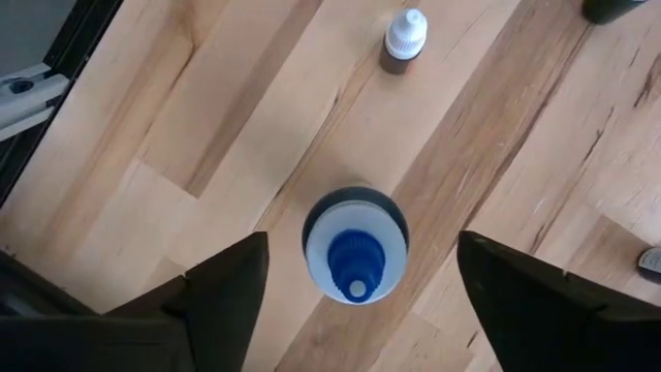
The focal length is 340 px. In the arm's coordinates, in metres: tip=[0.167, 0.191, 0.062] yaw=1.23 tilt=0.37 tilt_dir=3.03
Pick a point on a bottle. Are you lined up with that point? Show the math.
Bottle: at (354, 226)
Where the gripper would land: (366, 244)
Gap right in the image ≈ -0.003 m
Gap up in the image ≈ 0.008 m
Image right, in the arm's axes = (cos(yaw), sin(yaw)) = (cos(1.23), sin(1.23)) = (0.334, 0.942)
Image up, in the arm's axes = (-sin(yaw), cos(yaw)) = (-0.942, 0.334)
Move = gap right × image right + gap up × image up = -0.003 × (0.334, 0.942) + 0.008 × (-0.942, 0.334) = (-0.009, 0.000) m
Goal = tip + move = (0.167, 0.191) + (-0.009, 0.000) = (0.158, 0.191) m
Length of the move = √((-0.009)² + 0.000²) = 0.009 m
Lined up (within 0.02 m)? 0.009 < 0.02, so yes
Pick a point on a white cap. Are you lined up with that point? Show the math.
White cap: at (407, 30)
Where the gripper would land: (366, 244)
Gap right in the image ≈ 0.017 m
Gap up in the image ≈ 0.084 m
Image right, in the arm's axes = (cos(yaw), sin(yaw)) = (cos(1.23), sin(1.23)) = (0.334, 0.942)
Image up, in the arm's axes = (-sin(yaw), cos(yaw)) = (-0.942, 0.334)
Move = gap right × image right + gap up × image up = 0.017 × (0.334, 0.942) + 0.084 × (-0.942, 0.334) = (-0.073, 0.044) m
Goal = tip + move = (0.167, 0.191) + (-0.073, 0.044) = (0.094, 0.235) m
Length of the move = √((-0.073)² + 0.044²) = 0.085 m
Lined up (within 0.02 m)? 0.085 ≥ 0.02, so no
